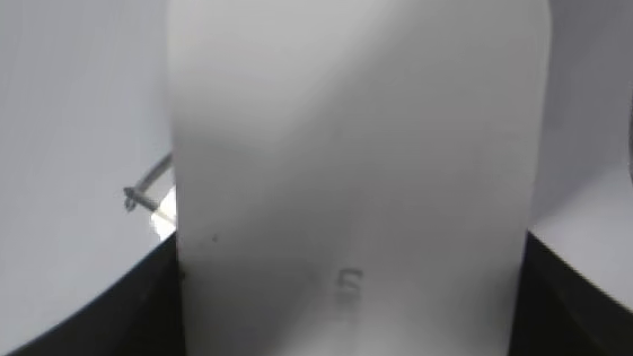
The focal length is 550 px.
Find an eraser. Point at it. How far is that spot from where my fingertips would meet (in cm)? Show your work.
Where the fingertips would meet: at (344, 257), depth: about 12.1 cm
Eraser: at (353, 173), depth: about 9.3 cm
Forward = object depth - fingertip depth = 9.3 - 12.1 = -2.8 cm
Right of the fingertips: about 0.2 cm
Down from the fingertips: about -2.0 cm
Distance = sqrt(forward^2 + right^2 + down^2) = sqrt((-2.8)^2 + 0.2^2 + (-2.0)^2) = 3.4 cm
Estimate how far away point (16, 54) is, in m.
0.15
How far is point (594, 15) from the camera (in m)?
0.14
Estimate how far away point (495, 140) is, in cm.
9.1
